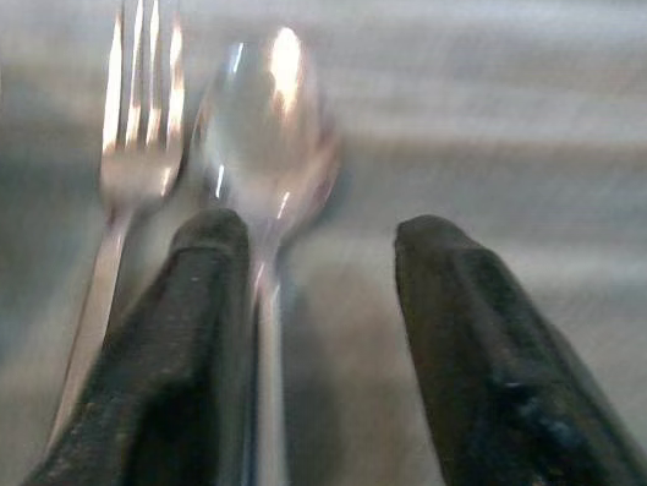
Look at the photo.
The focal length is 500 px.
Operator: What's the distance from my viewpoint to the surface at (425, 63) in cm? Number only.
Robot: 19
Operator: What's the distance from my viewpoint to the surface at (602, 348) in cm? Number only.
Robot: 11
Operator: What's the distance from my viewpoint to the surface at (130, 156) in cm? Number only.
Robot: 13
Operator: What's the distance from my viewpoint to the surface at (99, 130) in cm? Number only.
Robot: 14
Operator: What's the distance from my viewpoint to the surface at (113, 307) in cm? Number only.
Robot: 11
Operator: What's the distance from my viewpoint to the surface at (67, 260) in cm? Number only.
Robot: 11
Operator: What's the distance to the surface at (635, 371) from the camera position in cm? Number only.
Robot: 11
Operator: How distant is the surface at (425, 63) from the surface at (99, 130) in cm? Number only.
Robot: 12
